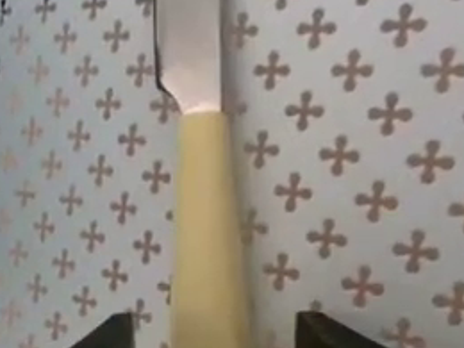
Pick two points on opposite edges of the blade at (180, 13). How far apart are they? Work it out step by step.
Physical size ≈ 1.3 cm
Endpoints: (156, 13), (220, 13)
Size in the image = 220 − 156 = 64 px
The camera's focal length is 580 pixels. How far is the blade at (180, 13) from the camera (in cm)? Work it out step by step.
Distance from the camera = focal length × physical size ÷ size in the image = 580 × 1.3 ÷ 64 = 11.8 cm
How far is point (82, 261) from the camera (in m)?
0.139
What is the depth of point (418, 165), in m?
0.101
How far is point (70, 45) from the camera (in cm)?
14.0
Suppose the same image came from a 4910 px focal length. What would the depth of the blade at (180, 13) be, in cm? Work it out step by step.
Distance from the camera = focal length × physical size ÷ size in the image = 4910 × 1.3 ÷ 64 = 99.7 cm
